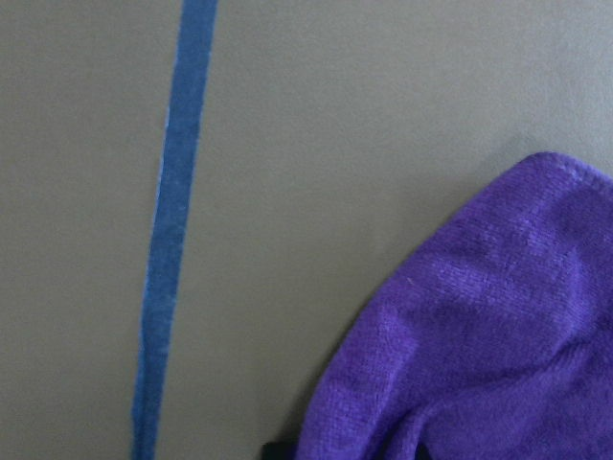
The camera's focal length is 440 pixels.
Could you estimate how far the point at column 324, row 280 is from the camera? Roughly is fine. Don't use digits.
Answer:
One hundred forty-six millimetres
Depth check: is the point at column 410, row 102 in front of the point at column 14, row 82 from the camera's point of view?
Answer:
Nope
The point at column 324, row 280 and the point at column 14, row 82: distance? Roughly is fine. Don't use digits.
Answer:
One hundred seven millimetres
Depth to the point at column 505, row 135, please. Roughly is fine. Don't use digits.
Answer:
One hundred fifty-two millimetres
Let me know the depth of the point at column 346, row 152. Roughly is fine. Don't use digits.
Answer:
One hundred forty-three millimetres
Checking: how far is the point at column 212, row 403 from my camera right now? Roughly is fine. Don't use digits.
Answer:
One hundred forty-three millimetres
What's the camera's distance to the point at column 44, row 226? Roughly is fine. Don't use digits.
Answer:
One hundred twenty-nine millimetres
Distance, the point at column 212, row 403 to the point at column 505, row 135? Roughly is fine. Don't use digits.
Answer:
One hundred thirty-three millimetres
